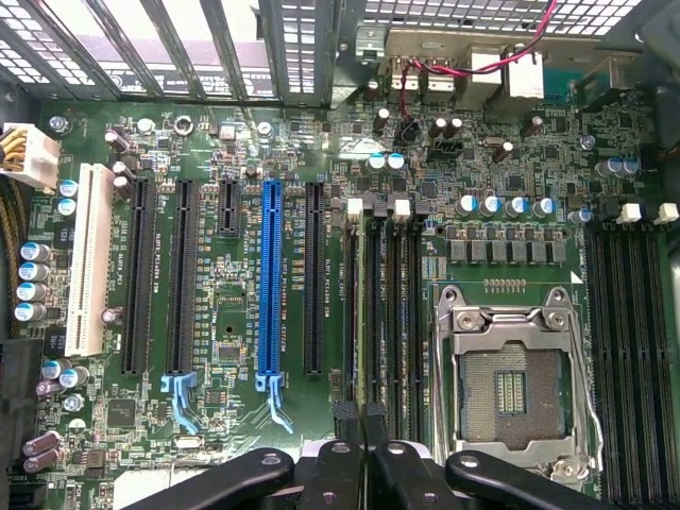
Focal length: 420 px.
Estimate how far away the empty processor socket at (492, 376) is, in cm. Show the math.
Real span ~ 7.8 cm
Edge pixels: (433, 375), (588, 380)
Span in pixels = sqrt((588 - 433)**2 + (380 - 375)**2) = 155 px
Distance from the camera = focal length * real span / span in pixels = 420 * 7.8 / 155 = 21.1 cm
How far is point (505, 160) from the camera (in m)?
0.219
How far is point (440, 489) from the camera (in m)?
0.082
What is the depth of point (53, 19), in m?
0.152
